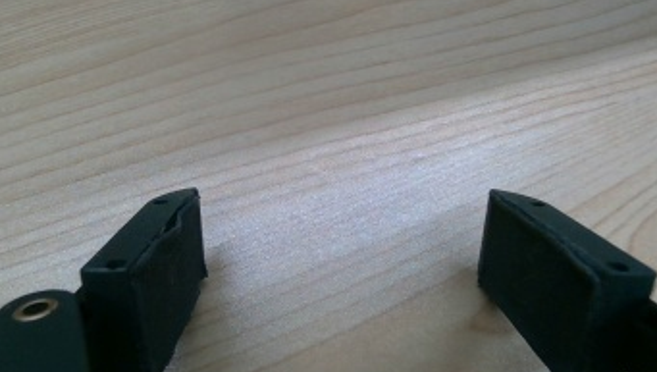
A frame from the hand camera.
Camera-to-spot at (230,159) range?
Around 0.121 metres.
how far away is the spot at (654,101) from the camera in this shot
Around 0.141 metres.
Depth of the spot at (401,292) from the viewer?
Around 0.104 metres.
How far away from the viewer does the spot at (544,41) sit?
Around 0.153 metres.
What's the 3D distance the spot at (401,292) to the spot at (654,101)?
Around 0.108 metres.
